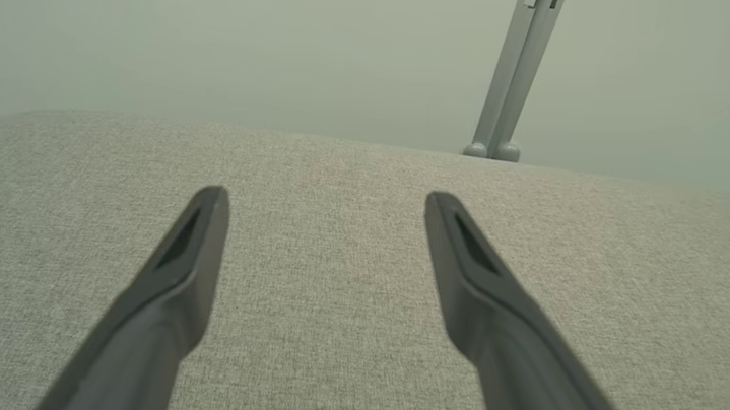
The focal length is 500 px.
Between the spot at [716, 301] and the spot at [385, 306], the greater distance from the camera belongs to the spot at [716, 301].
The picture puts the spot at [63, 59] at a depth of 57.9 centimetres.
The Euclidean distance from the spot at [470, 273] to the spot at [267, 338] measures 17.1 centimetres.
The picture puts the spot at [19, 198] at a depth of 29.0 centimetres.
The spot at [19, 198] and the spot at [63, 59] sit about 37.4 centimetres from each other.
The camera's distance to the spot at [267, 338] comes out to 23.9 centimetres.
